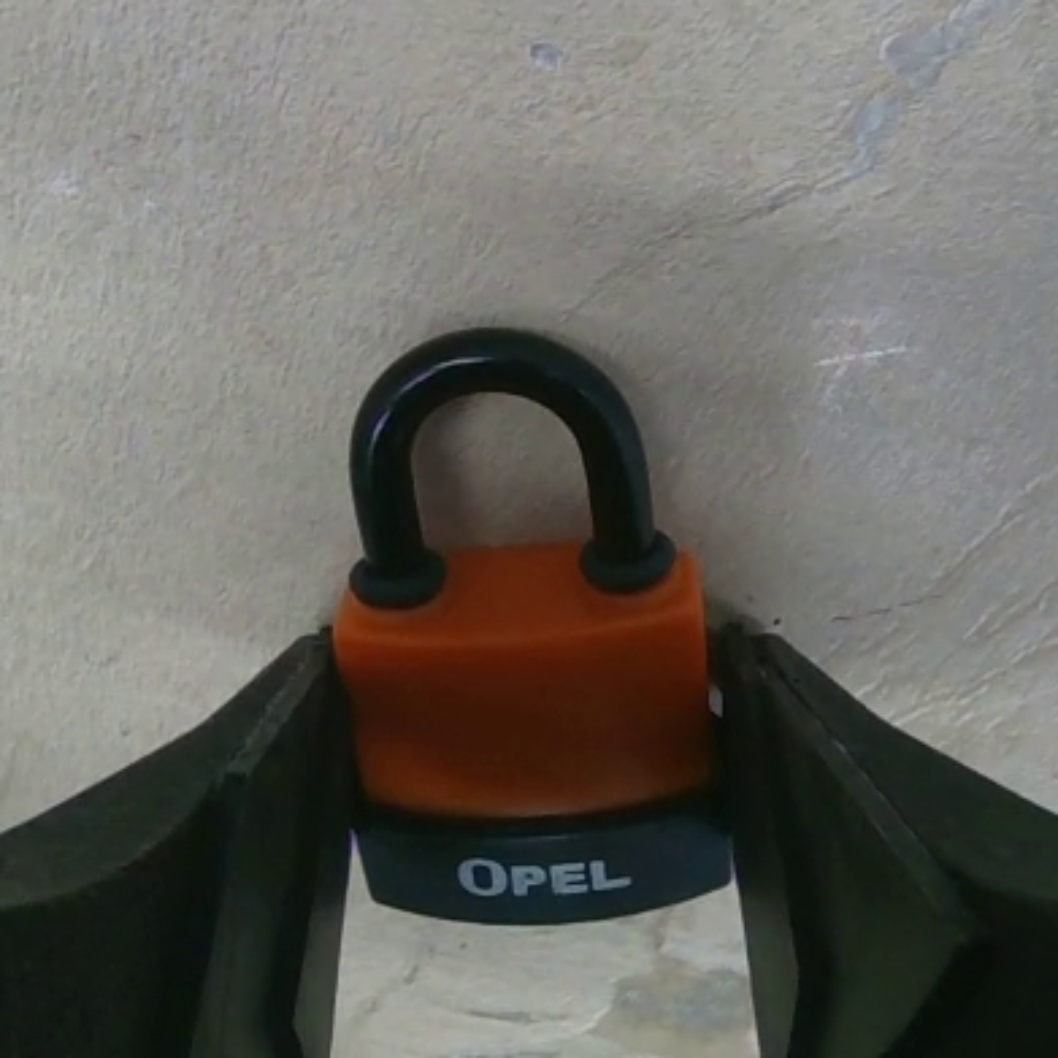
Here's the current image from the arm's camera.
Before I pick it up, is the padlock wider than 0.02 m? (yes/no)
yes

